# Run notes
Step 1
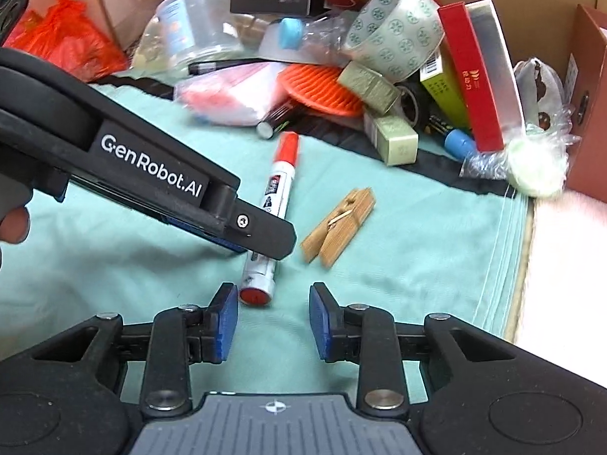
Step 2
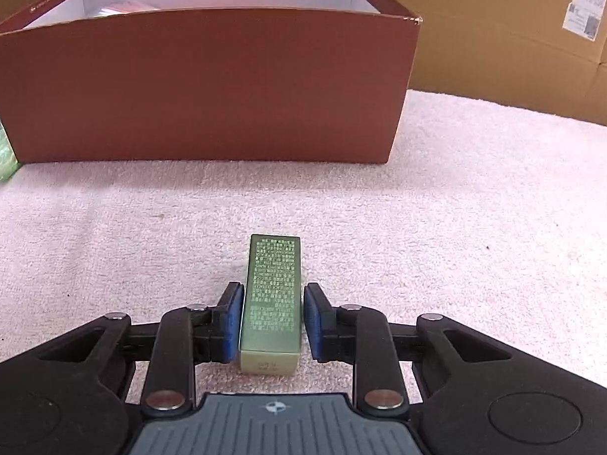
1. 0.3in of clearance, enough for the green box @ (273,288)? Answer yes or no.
no
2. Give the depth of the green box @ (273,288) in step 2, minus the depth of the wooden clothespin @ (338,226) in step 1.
-2.7in
